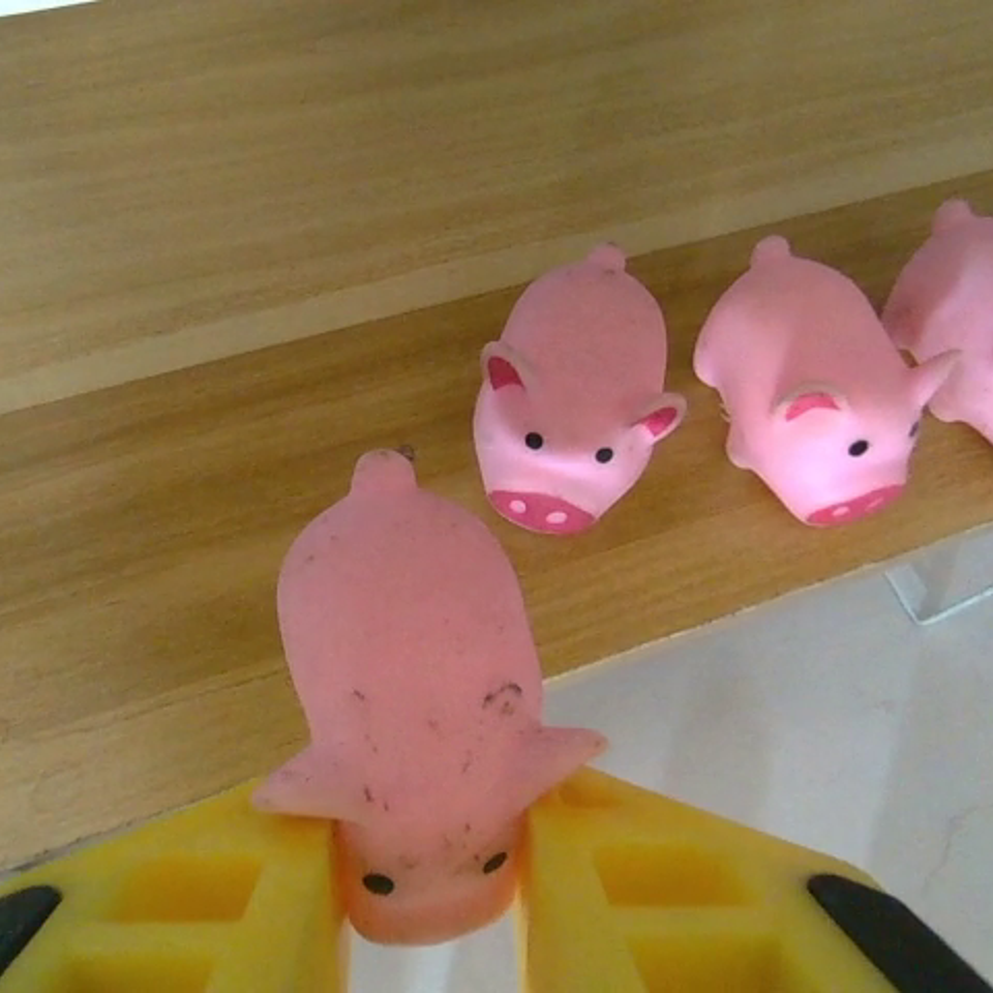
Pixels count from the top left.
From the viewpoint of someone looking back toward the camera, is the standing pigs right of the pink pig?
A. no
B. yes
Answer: A
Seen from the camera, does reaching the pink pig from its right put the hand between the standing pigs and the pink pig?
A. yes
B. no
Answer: A
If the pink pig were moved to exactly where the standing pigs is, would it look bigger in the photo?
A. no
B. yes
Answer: A
